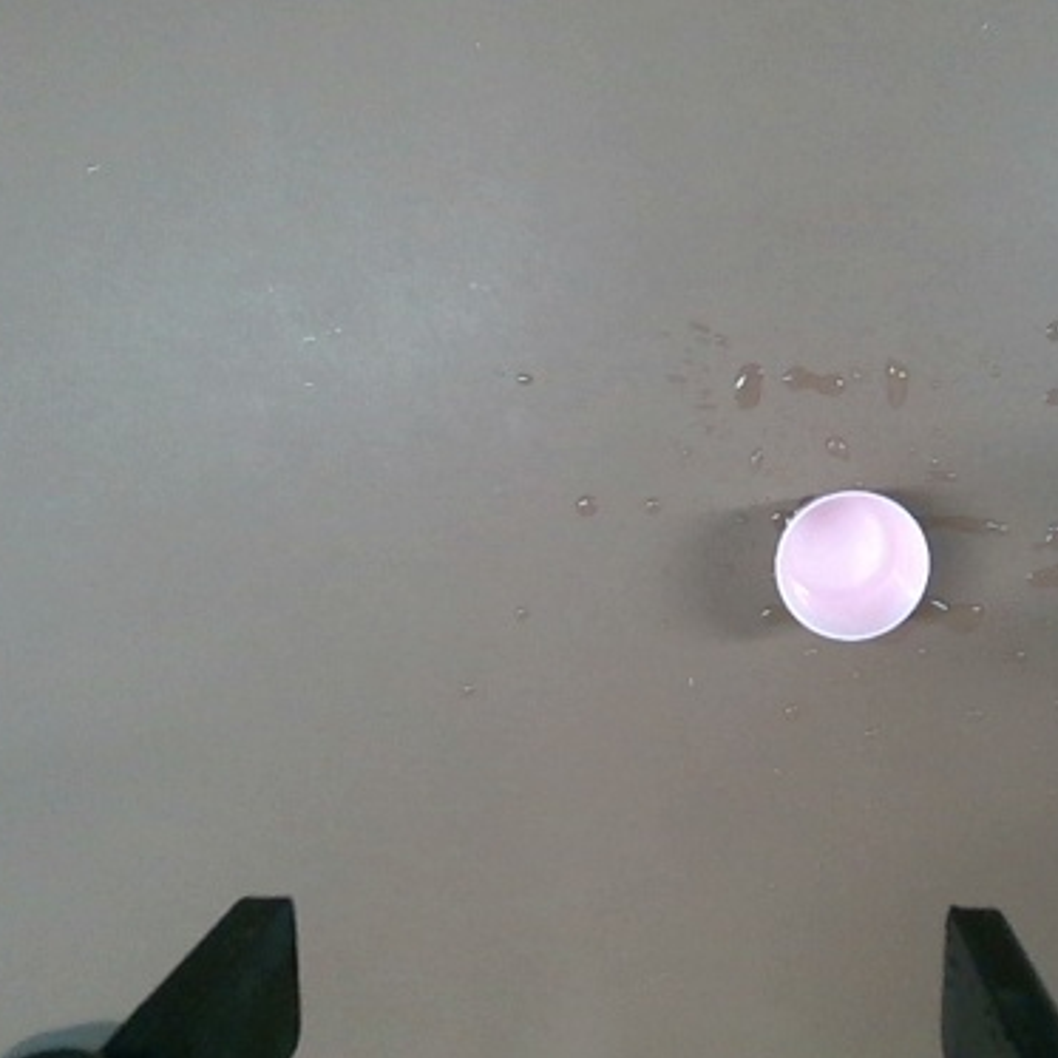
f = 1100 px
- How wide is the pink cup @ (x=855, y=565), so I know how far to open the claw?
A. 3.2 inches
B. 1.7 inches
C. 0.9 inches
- A
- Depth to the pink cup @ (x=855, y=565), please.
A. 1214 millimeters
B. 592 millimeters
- B
